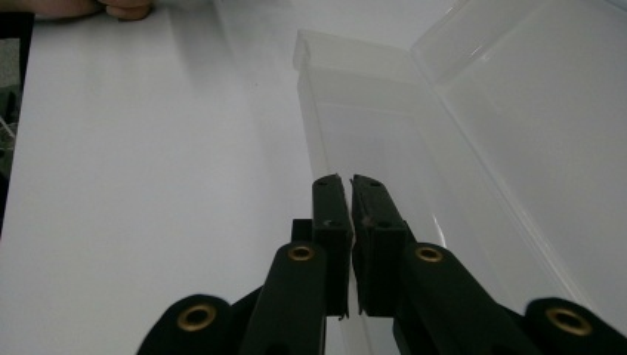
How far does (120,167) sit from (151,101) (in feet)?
0.194

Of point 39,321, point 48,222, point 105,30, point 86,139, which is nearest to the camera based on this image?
point 39,321

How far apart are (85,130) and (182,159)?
7.4 centimetres

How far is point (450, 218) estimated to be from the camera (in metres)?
0.142

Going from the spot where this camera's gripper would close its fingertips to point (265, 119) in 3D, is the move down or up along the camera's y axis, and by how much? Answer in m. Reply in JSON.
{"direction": "up", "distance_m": 0.047}

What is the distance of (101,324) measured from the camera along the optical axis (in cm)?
14.9

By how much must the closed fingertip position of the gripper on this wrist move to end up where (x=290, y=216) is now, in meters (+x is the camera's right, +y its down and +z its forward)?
(-0.022, 0.016, 0.071)

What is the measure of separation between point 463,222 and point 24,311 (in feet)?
0.683

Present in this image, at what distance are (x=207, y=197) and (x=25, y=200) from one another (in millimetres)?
104

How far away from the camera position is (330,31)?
286 mm

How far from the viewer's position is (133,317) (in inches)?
5.98

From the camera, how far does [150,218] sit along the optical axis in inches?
7.11

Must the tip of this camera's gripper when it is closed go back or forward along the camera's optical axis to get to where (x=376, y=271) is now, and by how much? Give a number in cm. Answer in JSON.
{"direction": "back", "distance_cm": 4.3}

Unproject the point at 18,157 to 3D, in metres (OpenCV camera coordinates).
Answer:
(-0.186, -0.012, 0.201)

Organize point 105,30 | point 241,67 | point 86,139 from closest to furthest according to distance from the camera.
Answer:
point 86,139 < point 241,67 < point 105,30

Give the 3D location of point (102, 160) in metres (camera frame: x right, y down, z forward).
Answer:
(-0.133, -0.011, 0.201)

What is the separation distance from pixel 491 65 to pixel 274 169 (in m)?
0.128

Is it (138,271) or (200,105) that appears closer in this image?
(138,271)

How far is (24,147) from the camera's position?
20.5 cm

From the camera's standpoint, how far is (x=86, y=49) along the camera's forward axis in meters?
0.263

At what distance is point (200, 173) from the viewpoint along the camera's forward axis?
7.81 inches

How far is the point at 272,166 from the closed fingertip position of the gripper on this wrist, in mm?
97

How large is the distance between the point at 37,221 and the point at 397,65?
0.220 metres

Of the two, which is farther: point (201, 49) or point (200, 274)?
point (201, 49)

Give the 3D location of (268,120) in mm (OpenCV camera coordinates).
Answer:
(-31, -40, 224)

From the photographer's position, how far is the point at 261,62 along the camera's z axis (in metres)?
0.259

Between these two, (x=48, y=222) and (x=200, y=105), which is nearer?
(x=48, y=222)
